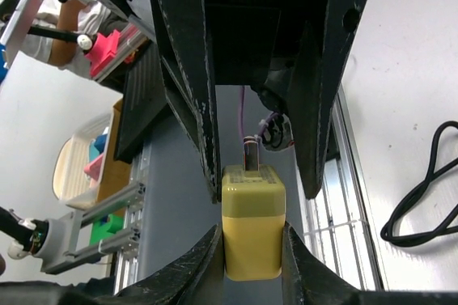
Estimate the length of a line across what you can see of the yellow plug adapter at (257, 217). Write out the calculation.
Real span ≈ 2.7 cm
Edges: (222, 217), (285, 217)
Span in the image = 285 - 222 = 63 px
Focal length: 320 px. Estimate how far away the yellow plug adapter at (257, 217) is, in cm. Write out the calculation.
Depth = focal length · real span / span in the image = 320 · 2.7 / 63 = 13.7 cm
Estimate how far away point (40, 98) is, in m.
1.78
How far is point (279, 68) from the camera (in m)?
0.20
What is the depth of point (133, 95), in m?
0.96
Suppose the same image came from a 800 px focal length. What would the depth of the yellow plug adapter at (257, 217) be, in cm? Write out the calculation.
Depth = focal length · real span / span in the image = 800 · 2.7 / 63 = 34.3 cm
